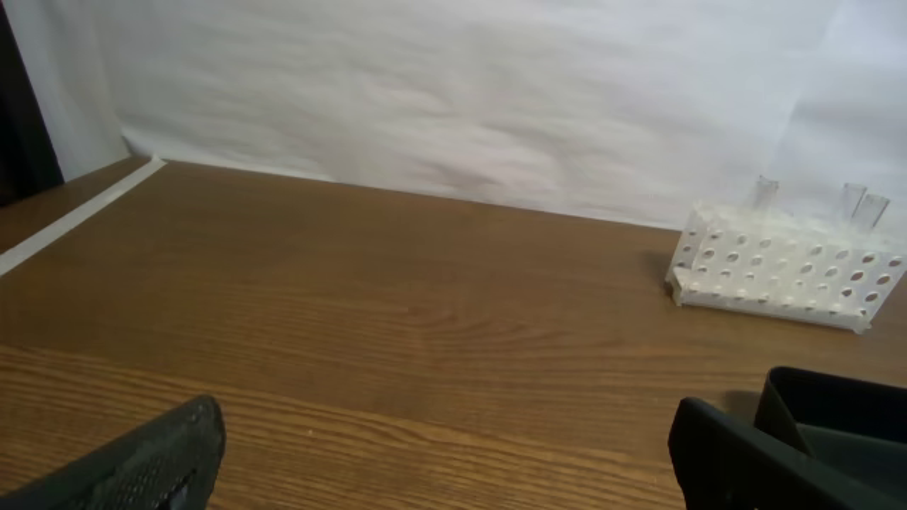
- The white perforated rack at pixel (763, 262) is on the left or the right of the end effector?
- Right
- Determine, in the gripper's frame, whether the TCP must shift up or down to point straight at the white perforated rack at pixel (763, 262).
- Down
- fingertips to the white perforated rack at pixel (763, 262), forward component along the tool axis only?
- 32.4 centimetres
